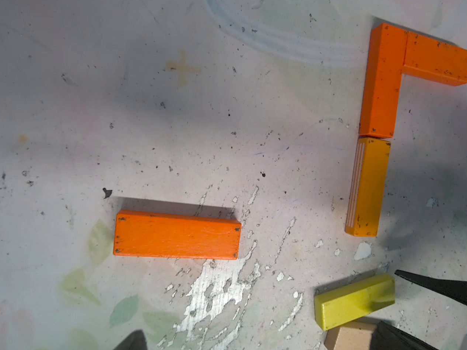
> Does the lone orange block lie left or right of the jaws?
Left
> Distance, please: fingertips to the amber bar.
181 mm
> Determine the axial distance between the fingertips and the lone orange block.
88 mm
